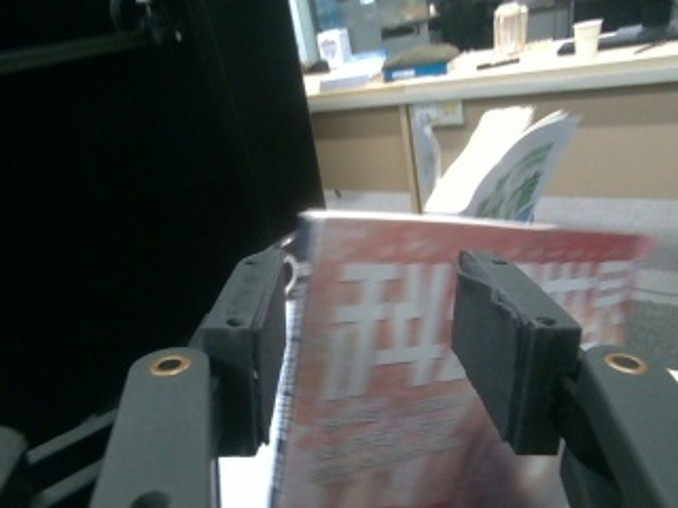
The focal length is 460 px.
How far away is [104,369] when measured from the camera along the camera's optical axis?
133.4 centimetres

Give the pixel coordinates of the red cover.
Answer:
[433, 350]

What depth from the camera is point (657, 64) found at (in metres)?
1.23

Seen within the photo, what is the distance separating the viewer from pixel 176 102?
1.38 metres

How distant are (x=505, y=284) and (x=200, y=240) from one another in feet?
5.02

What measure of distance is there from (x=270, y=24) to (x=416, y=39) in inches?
169.04

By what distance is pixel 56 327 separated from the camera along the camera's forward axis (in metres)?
1.20

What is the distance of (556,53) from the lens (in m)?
1.53

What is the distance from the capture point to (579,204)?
2207 mm

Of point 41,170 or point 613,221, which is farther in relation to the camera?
point 613,221

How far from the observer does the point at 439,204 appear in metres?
0.22

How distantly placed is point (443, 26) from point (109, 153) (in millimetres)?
4550

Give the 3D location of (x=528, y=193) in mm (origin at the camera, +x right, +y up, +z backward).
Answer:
(140, 45, -344)

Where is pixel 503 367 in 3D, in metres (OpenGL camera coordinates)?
(0.028, -0.020, -0.080)

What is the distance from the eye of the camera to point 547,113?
1427mm

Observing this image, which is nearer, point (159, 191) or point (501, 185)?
point (501, 185)

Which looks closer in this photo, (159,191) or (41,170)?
(41,170)

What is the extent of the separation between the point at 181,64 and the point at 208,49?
0.10 metres
